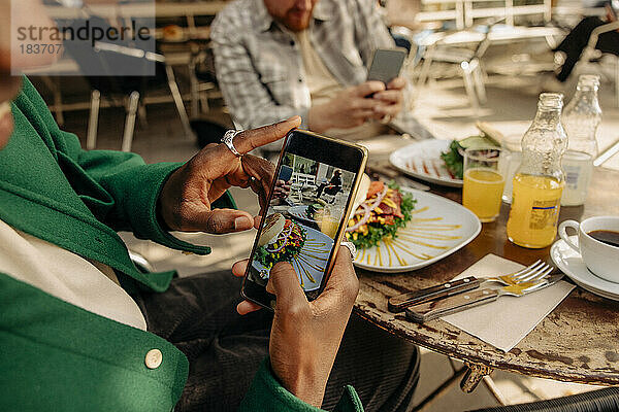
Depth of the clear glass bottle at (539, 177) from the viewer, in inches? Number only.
31.8

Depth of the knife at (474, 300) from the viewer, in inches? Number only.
27.4

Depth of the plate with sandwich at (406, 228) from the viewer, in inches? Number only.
33.0

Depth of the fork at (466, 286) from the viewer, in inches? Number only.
28.0

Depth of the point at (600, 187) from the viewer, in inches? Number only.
37.0

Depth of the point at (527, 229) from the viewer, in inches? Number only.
31.0

